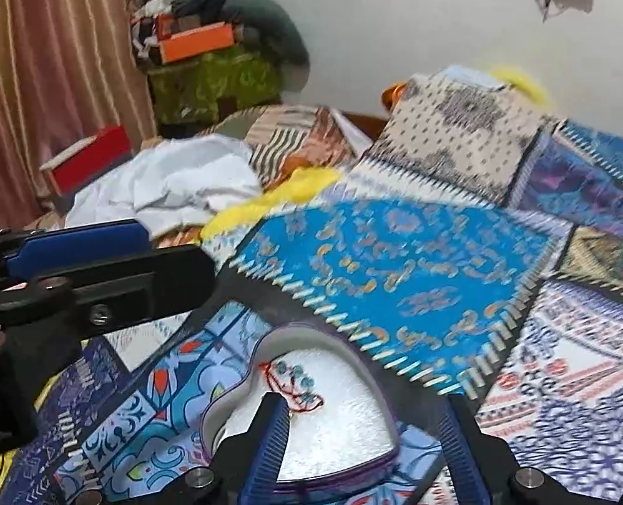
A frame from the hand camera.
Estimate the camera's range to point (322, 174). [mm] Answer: around 581 mm
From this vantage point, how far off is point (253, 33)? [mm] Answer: around 1381 mm
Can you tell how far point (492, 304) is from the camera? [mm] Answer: around 253 mm
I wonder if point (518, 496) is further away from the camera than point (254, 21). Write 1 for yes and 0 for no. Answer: 0
